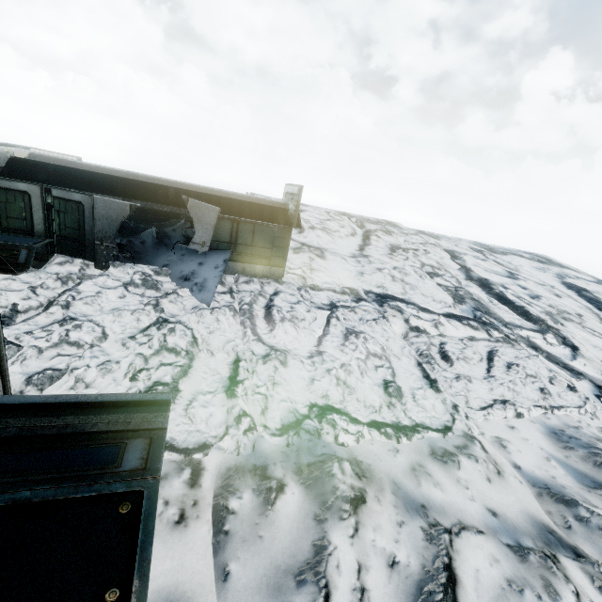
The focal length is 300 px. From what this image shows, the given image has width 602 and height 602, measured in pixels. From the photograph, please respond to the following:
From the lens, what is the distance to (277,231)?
13.2 m

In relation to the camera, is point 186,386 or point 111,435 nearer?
point 111,435

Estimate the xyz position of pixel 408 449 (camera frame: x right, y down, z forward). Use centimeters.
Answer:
(265, 365, 741)

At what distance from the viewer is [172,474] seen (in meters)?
5.50

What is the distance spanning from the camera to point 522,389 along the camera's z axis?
1093cm

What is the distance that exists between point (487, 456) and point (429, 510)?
9.43ft

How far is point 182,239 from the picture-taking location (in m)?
13.0

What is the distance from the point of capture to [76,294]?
30.2ft

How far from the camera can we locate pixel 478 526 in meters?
5.86

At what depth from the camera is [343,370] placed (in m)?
9.31

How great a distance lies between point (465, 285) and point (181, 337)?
1863 centimetres

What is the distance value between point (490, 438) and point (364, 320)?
5.67 metres

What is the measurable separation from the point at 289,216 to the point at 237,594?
12.4 metres

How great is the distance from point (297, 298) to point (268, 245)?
2.76 metres

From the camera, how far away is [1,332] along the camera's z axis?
3840mm

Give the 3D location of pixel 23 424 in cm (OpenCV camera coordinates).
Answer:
(-207, 92, 224)

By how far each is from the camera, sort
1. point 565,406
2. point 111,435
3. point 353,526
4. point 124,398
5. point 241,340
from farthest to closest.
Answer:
point 565,406 > point 241,340 > point 353,526 > point 124,398 > point 111,435

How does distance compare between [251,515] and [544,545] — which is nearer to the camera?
[251,515]

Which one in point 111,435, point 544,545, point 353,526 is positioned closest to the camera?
point 111,435

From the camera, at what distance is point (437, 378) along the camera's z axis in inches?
410

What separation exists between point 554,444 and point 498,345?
5476mm

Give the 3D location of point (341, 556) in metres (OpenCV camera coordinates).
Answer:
(0.64, 4.01, 4.72)

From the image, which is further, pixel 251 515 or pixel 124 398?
pixel 251 515
